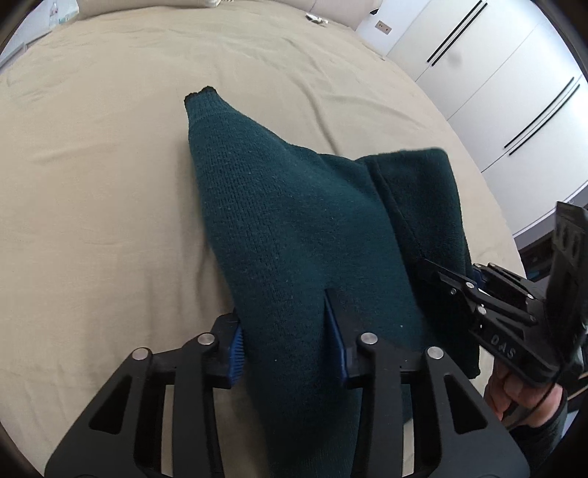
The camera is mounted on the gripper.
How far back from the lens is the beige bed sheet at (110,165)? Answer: About 159 millimeters from the camera.
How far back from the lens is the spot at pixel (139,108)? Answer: About 198 millimeters from the camera.
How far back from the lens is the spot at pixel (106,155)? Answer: About 161 millimeters from the camera.
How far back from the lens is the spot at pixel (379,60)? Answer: About 858 millimeters from the camera.
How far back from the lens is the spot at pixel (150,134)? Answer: About 190 millimeters from the camera.
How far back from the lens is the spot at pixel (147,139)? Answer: About 187 millimeters from the camera.
